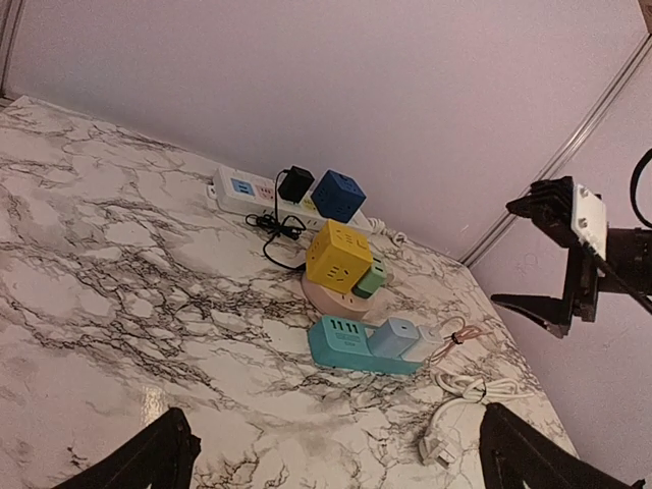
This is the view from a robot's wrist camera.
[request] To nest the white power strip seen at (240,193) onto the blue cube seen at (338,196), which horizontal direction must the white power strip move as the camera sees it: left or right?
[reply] right
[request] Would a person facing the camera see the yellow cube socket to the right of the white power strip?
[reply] no
